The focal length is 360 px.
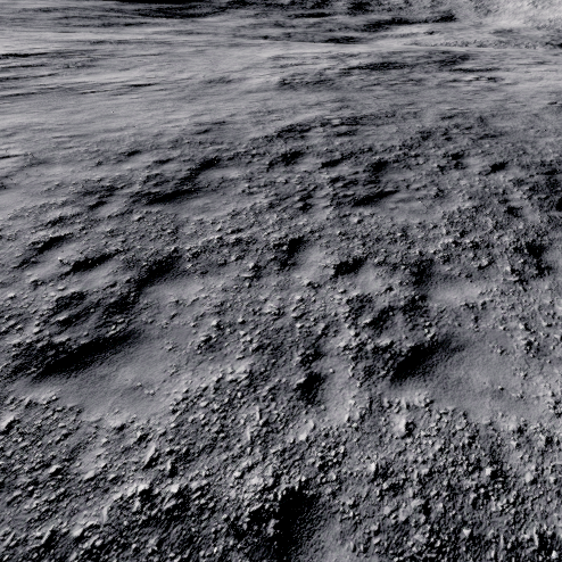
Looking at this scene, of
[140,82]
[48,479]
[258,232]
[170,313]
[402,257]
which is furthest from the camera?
[140,82]

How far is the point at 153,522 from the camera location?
3103 mm

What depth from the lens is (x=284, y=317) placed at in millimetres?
4932

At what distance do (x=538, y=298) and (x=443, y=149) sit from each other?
592cm

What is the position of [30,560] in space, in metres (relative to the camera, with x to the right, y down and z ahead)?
(-2.01, 2.26, 2.95)

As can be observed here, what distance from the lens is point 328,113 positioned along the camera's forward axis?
12.5 m

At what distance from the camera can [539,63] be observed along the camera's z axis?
23.8 metres

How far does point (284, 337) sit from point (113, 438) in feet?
7.14

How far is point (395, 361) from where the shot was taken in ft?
14.2

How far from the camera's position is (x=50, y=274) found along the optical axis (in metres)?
5.75

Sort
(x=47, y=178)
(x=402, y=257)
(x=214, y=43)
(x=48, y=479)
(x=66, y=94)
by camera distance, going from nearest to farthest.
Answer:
(x=48, y=479) < (x=402, y=257) < (x=47, y=178) < (x=66, y=94) < (x=214, y=43)

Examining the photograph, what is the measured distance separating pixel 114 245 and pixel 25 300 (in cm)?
156

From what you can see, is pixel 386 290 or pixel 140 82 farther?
pixel 140 82

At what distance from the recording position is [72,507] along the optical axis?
127 inches

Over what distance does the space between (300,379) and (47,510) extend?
103 inches

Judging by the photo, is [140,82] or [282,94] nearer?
[282,94]

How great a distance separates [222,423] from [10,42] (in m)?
36.5

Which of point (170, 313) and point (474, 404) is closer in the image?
point (474, 404)

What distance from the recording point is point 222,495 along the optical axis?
3.24 meters

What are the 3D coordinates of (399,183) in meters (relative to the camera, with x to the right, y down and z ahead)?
(2.67, -2.15, 8.09)

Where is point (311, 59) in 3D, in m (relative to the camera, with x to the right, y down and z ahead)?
(1.99, -14.04, 23.65)

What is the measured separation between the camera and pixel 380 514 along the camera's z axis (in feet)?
10.1

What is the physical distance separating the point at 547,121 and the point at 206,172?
443 inches
